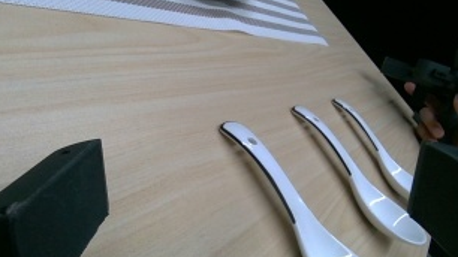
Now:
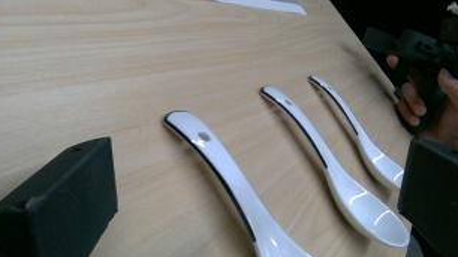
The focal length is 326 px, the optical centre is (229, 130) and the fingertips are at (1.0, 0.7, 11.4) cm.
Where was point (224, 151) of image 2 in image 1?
[268, 153]
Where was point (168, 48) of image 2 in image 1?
[218, 73]
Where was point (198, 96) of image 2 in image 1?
[243, 111]
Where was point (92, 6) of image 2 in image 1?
[162, 40]
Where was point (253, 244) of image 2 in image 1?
[293, 226]
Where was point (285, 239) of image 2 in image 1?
[318, 226]
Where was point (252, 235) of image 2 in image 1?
[292, 218]
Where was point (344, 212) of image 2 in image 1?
[367, 213]
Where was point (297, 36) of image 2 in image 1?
[320, 64]
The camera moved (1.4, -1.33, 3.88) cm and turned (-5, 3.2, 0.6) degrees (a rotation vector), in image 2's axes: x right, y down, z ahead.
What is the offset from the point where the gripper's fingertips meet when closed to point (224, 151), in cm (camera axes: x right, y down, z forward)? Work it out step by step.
In image 1: (268, 153)
Lens distortion: small
Without the rotation = (268, 153) rotated by (5, -3.2, -0.6) degrees = (250, 124)
Disparity in y = 124 - 151 = -27 px
Pixels from centre = 124 - 130 = -6 px
Depth = (focal length * move down - pixels from centre * move ahead) / disparity = (326 * (-1.33) - (-6) * 3.88) / (-27) = (-433.58 - (-23.28)) / (-27) = -410.3 / (-27) = 15.2 cm
Right of the camera = (x - centre x) * depth / focal length = (224 - 229) * 15.2 / 326 = -0.2 cm
Down from the camera = (y - centre y) * depth / focal length = (151 - 130) * 15.2 / 326 = 1.0 cm
From the fingertips = (right, down, depth) - fingertips = (-0.2, 1.0, 15.2) - (1.0, 0.7, 11.4) = (-1.2, 0.3, 3.8) cm
Between the fingers? no
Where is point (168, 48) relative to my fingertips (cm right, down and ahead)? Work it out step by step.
In image 1: (218, 73)
Lens distortion: small
Without the rotation = (218, 73) rotated by (5, -3.2, -0.6) degrees = (199, 43)
Disparity in x = 199 - 168 = 31 px
Pixels from centre = 199 - 229 = -30 px
Depth = (focal length * move right - pixels from centre * move ahead) / disparity = (326 * 1.4 - (-30) * 3.88) / 31 = (456.4 - (-116.4)) / 31 = 572.8 / 31 = 18.5 cm
Right of the camera = (x - centre x) * depth / focal length = (168 - 229) * 18.5 / 326 = -3.5 cm
Down from the camera = (y - centre y) * depth / focal length = (48 - 130) * 18.5 / 326 = -4.7 cm
From the fingertips = (right, down, depth) - fingertips = (-3.5, -4.7, 18.5) - (1.0, 0.7, 11.4) = (-4.5, -5.4, 7.1) cm
Between the fingers? no
